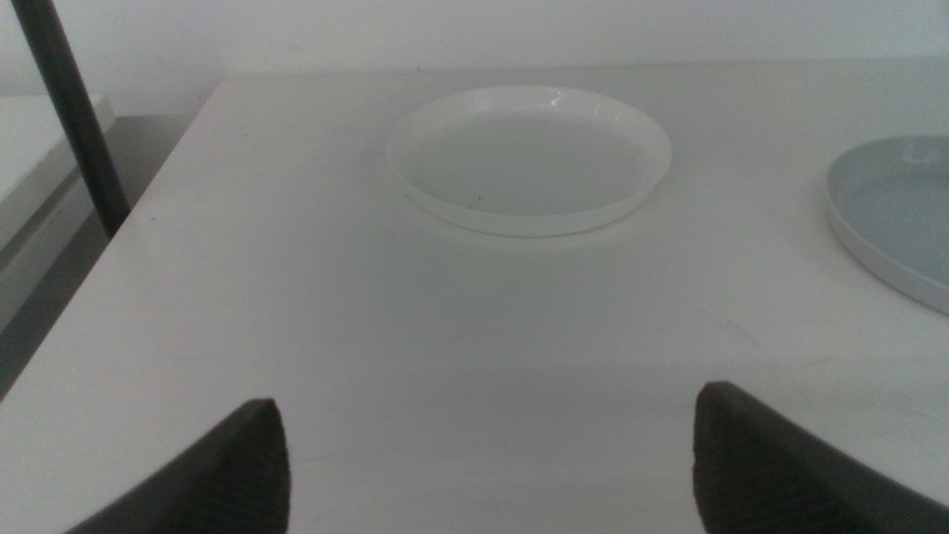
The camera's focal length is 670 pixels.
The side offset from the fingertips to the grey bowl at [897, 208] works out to 24.9 cm right.
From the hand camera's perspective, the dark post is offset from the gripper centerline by 1.9 cm up.
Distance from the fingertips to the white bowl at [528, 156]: 36.4 cm.
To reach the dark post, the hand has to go left.
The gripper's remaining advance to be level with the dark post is 28.3 cm.
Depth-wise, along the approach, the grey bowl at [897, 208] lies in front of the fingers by 28.8 cm.
